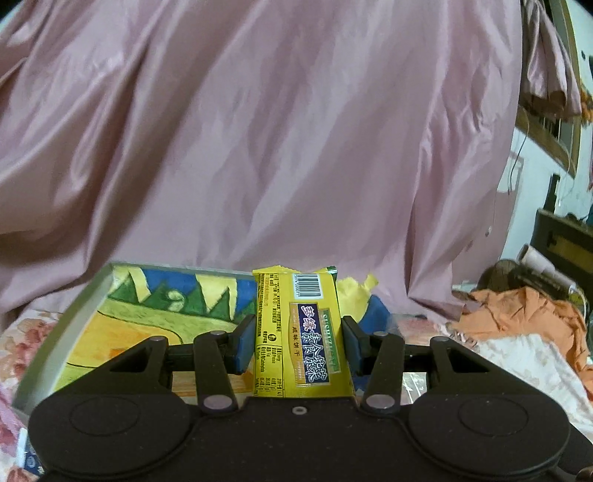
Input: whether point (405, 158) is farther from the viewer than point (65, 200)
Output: Yes
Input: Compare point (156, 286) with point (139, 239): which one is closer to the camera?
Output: Point (156, 286)
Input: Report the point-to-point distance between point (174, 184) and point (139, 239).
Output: Approx. 103 mm
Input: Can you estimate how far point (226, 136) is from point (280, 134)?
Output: Approx. 86 mm
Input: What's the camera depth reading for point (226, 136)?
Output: Approx. 392 mm
